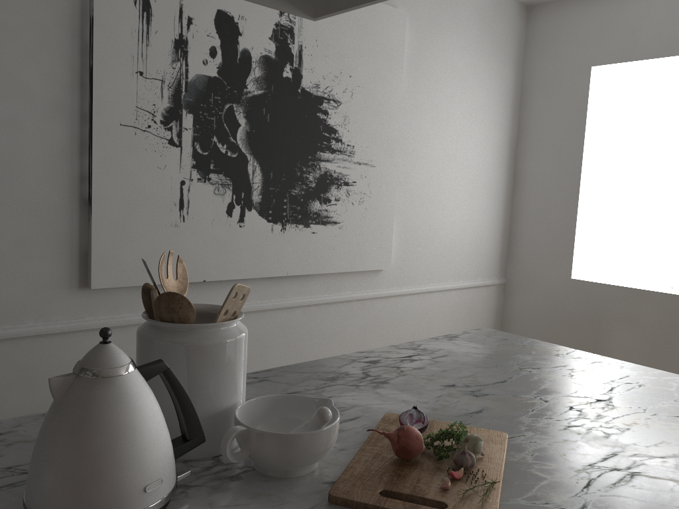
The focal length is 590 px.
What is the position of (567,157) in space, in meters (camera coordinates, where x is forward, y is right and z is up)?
(3.58, 1.39, 0.59)

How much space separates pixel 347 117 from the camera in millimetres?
2798

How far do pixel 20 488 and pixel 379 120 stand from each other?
8.04 feet

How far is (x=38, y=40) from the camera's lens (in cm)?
193

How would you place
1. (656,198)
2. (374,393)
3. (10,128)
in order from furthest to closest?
(656,198), (10,128), (374,393)

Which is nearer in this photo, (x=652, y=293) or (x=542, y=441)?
(x=542, y=441)

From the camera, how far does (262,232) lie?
2.55 metres

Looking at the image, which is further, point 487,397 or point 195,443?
point 487,397

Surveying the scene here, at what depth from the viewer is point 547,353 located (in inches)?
64.2

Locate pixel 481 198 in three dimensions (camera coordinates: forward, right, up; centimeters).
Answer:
(365, 88, 35)

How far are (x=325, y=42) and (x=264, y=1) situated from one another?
1.63 metres

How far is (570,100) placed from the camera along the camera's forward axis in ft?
11.7

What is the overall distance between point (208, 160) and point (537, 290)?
236cm

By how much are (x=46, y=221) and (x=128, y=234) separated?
0.28 meters

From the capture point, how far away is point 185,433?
0.80m

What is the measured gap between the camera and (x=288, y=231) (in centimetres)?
265

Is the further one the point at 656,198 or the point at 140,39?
the point at 656,198

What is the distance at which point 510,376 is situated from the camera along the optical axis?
140 centimetres

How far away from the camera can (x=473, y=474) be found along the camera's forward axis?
87cm

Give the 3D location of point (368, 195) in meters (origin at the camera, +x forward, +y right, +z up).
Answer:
(2.95, 0.14, 0.30)

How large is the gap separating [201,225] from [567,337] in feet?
7.90

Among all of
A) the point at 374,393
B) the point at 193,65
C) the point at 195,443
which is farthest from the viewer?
the point at 193,65

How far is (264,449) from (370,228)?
2.22m
